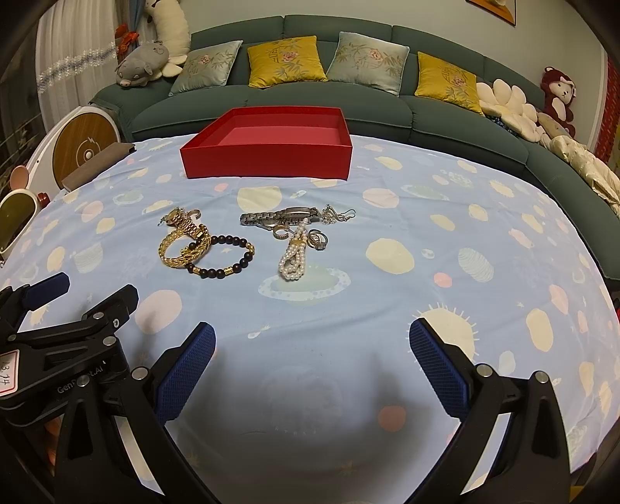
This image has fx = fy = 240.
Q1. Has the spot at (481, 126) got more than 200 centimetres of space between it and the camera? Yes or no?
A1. No.

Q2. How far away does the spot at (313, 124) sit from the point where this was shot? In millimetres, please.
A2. About 470 millimetres from the camera.

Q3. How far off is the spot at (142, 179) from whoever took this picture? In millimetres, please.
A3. The camera is 330 millimetres from the spot at (142, 179).

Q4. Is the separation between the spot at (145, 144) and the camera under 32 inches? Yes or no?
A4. Yes.

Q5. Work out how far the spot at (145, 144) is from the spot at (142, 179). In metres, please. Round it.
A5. roughly 0.24 metres

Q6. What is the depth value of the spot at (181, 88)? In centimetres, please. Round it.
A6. Somewhere near 105 centimetres.

